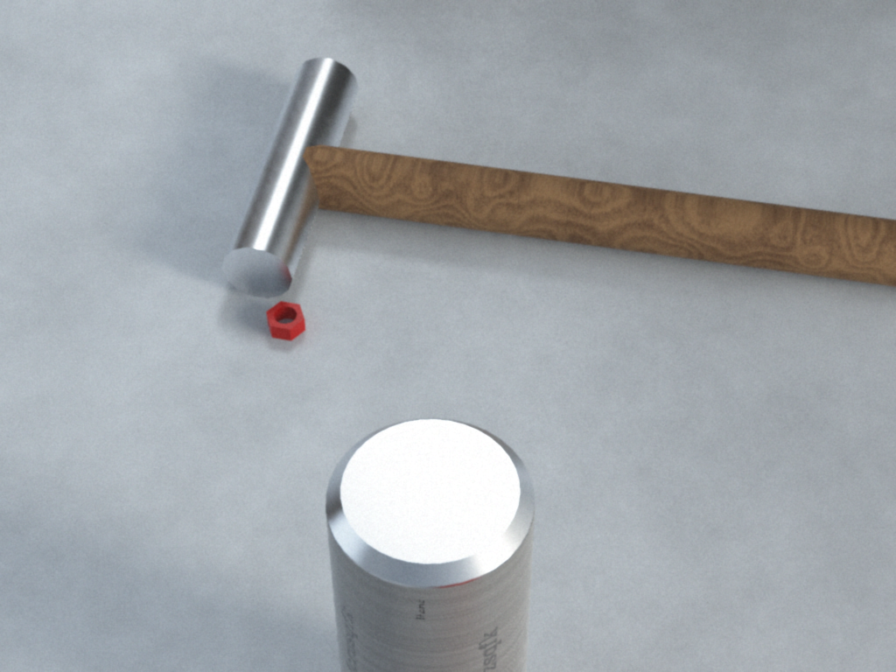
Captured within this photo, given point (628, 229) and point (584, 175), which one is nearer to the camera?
point (628, 229)

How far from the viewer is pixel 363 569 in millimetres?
445

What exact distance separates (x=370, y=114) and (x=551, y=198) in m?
0.11

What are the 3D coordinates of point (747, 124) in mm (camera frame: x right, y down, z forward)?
(124, -87, 747)

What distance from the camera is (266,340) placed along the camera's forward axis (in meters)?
0.67

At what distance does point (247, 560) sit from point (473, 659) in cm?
15.2

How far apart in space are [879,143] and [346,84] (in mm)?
219

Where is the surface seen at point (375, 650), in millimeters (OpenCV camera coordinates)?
(-19, 82, 470)

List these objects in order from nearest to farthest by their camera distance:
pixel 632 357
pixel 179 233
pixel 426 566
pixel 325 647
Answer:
pixel 426 566 < pixel 325 647 < pixel 632 357 < pixel 179 233

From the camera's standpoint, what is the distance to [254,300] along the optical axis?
26.86 inches

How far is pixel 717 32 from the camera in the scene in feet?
2.58

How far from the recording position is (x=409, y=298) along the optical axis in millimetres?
682

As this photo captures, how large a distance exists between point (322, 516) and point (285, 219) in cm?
12.3

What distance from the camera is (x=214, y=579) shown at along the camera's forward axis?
598mm

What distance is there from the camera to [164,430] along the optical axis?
0.64 m

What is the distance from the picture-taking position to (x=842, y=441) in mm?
636

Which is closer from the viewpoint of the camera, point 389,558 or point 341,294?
point 389,558

